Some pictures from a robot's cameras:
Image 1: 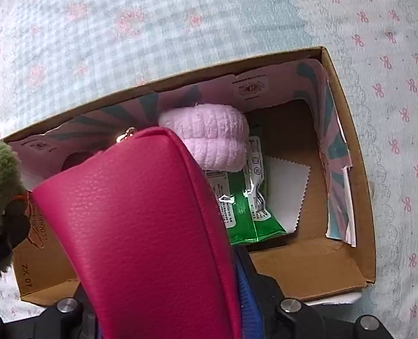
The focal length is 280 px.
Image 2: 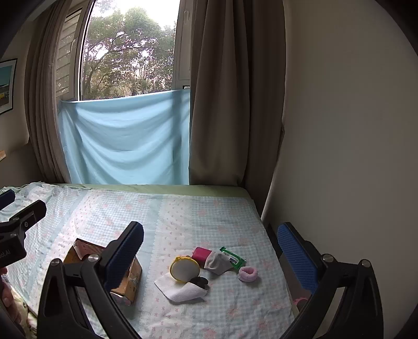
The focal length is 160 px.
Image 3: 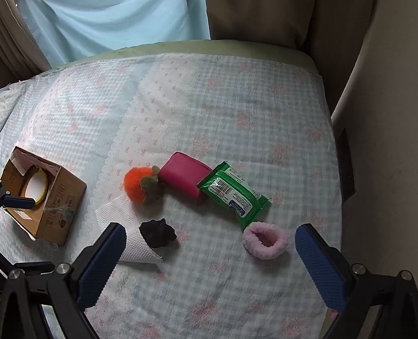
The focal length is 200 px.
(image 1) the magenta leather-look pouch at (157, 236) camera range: 8.3 cm
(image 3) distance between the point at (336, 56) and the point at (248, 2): 35.4 cm
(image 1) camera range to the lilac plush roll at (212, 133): 20.2 cm
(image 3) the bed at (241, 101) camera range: 47.7 cm
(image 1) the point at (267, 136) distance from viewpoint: 26.5 cm
